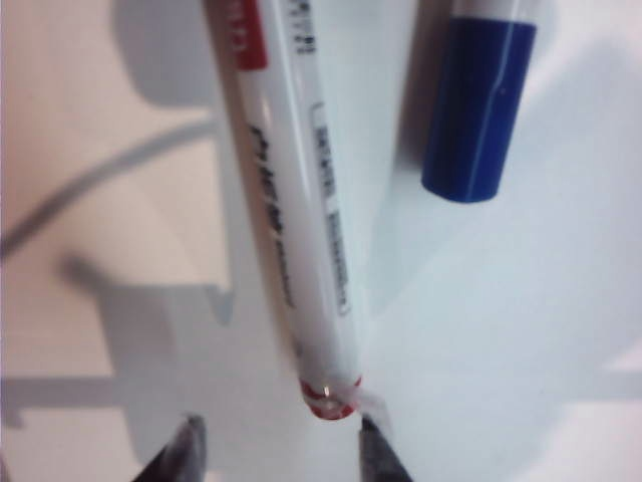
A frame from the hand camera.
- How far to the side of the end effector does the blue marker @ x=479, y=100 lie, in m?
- Probably 0.036 m to the right.
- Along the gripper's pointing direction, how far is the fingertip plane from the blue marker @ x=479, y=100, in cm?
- About 2.3 cm, forward only.
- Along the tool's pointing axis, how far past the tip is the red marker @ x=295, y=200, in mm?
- About 19 mm.
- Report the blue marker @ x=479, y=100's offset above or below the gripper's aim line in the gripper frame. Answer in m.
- Go 0.060 m up.
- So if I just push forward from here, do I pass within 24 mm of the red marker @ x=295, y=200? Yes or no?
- No
